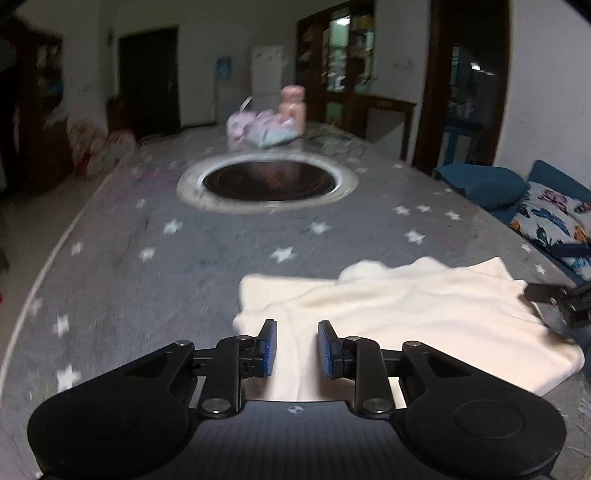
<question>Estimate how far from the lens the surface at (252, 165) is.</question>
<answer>21.0 inches</answer>
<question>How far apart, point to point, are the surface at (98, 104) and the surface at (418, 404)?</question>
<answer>170.6 inches</answer>
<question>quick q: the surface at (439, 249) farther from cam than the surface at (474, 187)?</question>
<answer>No</answer>
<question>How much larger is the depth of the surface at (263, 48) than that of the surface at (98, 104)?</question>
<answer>31.8 inches</answer>
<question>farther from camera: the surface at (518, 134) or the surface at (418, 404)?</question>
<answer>The surface at (518, 134)</answer>
